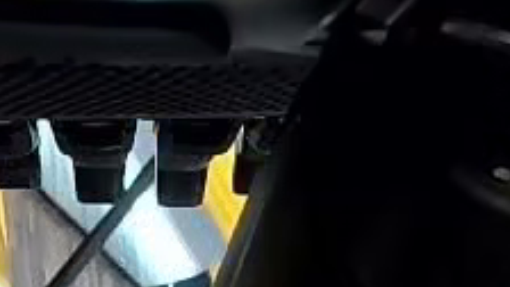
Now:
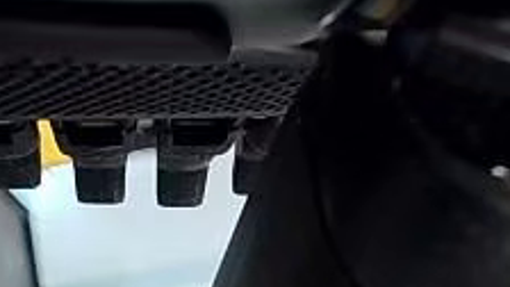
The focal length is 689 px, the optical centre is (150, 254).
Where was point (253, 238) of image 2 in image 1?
on the gripper
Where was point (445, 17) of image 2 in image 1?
on the gripper
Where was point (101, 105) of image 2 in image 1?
on the gripper
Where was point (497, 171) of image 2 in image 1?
on the gripper
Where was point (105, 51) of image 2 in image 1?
on the gripper
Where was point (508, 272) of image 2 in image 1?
on the gripper
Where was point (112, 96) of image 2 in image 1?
on the gripper
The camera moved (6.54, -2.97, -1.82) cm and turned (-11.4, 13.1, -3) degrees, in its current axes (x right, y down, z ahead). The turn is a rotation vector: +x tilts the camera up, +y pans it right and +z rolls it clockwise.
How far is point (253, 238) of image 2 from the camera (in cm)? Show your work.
In image 1: it moves with the camera, so can't triangulate
Estimated depth ≈ 7.1 cm
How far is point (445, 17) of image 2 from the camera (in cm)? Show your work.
In image 1: it moves with the camera, so can't triangulate
Estimated depth ≈ 5.5 cm
